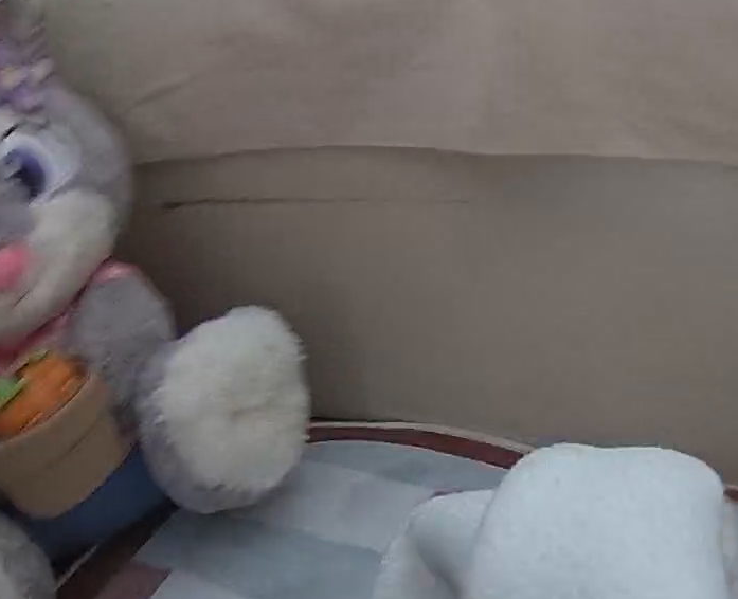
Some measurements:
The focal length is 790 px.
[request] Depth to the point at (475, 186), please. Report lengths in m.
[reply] Approximately 0.484 m
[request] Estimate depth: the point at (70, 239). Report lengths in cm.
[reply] Approximately 46.4 cm
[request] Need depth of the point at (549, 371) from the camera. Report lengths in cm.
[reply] Approximately 50.8 cm
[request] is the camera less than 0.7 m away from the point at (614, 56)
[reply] Yes
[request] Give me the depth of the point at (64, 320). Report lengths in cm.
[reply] Approximately 46.9 cm
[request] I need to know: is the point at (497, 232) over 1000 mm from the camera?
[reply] No
